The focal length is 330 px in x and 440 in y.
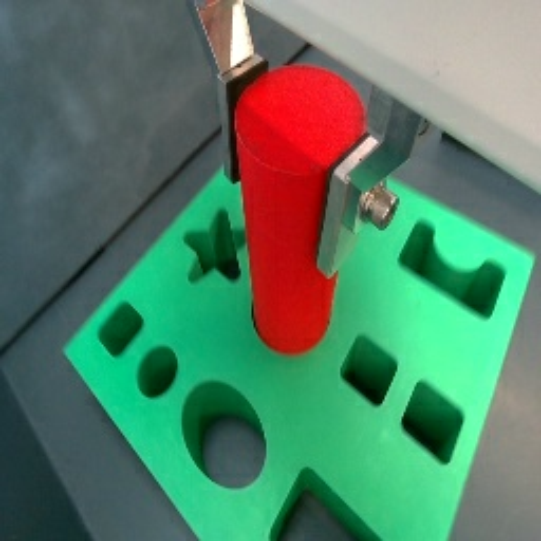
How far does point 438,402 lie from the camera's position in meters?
0.193

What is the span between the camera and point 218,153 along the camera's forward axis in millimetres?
380

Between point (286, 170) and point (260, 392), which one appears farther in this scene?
point (260, 392)

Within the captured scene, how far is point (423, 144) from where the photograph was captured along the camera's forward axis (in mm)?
355

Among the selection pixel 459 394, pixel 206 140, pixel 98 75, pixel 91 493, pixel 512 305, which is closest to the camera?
pixel 459 394

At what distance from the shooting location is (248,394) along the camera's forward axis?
0.199 meters

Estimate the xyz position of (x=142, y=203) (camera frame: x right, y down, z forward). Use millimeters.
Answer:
(-128, -55, 349)

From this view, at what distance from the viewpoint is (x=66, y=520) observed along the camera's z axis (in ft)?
0.705

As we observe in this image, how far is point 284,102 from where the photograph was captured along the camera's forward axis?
135 millimetres

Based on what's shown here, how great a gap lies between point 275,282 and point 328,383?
65 mm

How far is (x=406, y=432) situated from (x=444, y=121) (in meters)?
0.198

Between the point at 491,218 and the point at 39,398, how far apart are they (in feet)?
1.346

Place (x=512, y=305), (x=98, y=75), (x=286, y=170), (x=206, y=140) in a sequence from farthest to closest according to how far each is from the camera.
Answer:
(x=206, y=140)
(x=98, y=75)
(x=512, y=305)
(x=286, y=170)

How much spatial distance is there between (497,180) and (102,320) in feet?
1.205

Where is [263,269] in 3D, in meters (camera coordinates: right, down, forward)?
(0.000, -0.001, 0.164)

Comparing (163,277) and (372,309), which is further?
(163,277)

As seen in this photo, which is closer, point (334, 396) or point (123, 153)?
point (334, 396)

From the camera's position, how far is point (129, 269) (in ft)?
1.041

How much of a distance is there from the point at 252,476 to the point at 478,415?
0.141m

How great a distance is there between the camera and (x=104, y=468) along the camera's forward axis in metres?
0.237

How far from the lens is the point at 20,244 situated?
29.4cm

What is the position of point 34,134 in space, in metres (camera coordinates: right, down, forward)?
(-0.210, -0.095, 0.300)

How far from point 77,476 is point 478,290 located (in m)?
0.307
